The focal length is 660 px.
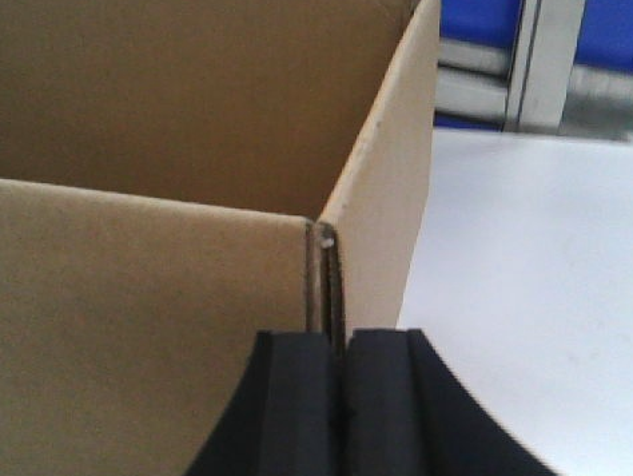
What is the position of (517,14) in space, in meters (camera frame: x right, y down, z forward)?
(0.231, -0.258, 0.745)

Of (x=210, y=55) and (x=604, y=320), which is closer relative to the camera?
(x=210, y=55)

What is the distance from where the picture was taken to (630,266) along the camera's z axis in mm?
569

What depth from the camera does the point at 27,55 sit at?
46.1cm

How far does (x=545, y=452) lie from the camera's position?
427mm

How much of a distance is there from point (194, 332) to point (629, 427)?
14.23 inches

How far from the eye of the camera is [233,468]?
0.080m

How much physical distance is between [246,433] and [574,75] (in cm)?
79.1

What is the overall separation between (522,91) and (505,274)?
0.285m

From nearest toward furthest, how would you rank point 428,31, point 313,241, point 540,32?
1. point 313,241
2. point 428,31
3. point 540,32

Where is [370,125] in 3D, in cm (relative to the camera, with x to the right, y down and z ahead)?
(1.7, -3.6, 21.0)

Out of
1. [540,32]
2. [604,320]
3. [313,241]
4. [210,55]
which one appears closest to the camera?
[313,241]

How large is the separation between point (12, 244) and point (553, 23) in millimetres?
669

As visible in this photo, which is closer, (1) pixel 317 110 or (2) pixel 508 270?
(1) pixel 317 110

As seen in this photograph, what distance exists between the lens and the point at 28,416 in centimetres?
22.2

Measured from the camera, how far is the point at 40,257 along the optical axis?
0.186m

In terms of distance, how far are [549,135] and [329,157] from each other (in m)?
0.436

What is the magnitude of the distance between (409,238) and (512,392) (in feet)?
0.716

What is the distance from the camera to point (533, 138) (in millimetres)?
769

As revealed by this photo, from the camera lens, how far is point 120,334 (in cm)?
19.3

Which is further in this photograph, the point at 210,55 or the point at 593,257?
the point at 593,257

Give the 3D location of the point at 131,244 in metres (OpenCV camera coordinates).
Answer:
(-0.048, 0.001, 0.175)

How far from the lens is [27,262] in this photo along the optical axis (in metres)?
0.188
